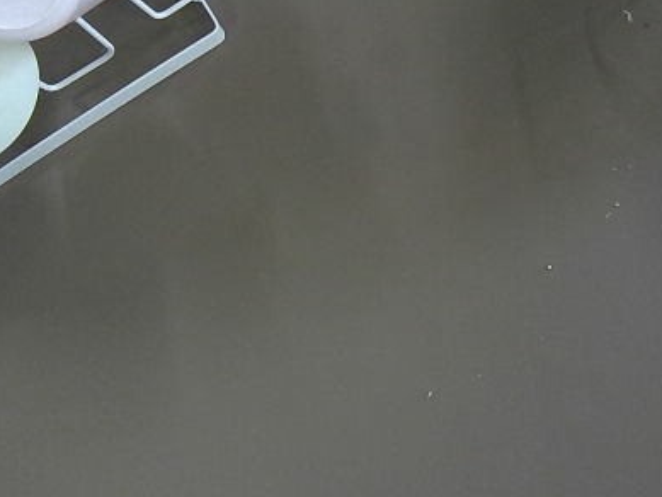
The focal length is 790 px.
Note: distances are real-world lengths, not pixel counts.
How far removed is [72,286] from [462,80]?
24.3cm

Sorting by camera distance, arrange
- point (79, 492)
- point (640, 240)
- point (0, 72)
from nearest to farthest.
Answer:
1. point (0, 72)
2. point (640, 240)
3. point (79, 492)

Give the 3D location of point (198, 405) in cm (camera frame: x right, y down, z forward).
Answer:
(-7.0, 8.3, 43.0)

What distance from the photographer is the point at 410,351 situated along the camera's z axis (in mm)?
416

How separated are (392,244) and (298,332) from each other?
0.07 m

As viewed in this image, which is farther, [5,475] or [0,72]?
[5,475]

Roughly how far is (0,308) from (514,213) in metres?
0.29

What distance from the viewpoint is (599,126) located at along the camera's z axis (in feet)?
1.36

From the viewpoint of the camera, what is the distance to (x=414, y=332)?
1.367 feet

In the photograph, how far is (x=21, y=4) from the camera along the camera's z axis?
31.0 cm

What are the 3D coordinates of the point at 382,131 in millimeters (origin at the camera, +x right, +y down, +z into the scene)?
(28, -64, 432)

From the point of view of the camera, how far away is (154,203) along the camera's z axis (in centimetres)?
44.6

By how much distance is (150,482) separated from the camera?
429 mm

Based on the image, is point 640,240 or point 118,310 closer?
point 640,240

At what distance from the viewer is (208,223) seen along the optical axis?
1.443 feet

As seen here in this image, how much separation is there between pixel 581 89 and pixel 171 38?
23.2 cm

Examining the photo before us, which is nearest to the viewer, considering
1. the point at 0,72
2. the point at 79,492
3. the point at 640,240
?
the point at 0,72

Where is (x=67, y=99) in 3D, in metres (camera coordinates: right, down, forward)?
(-0.151, -0.086, 0.458)

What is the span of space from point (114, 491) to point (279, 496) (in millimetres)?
88

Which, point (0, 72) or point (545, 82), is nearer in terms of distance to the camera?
point (0, 72)

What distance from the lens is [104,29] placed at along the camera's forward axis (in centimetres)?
46.0

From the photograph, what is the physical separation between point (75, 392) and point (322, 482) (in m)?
0.14

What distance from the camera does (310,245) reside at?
43.1cm
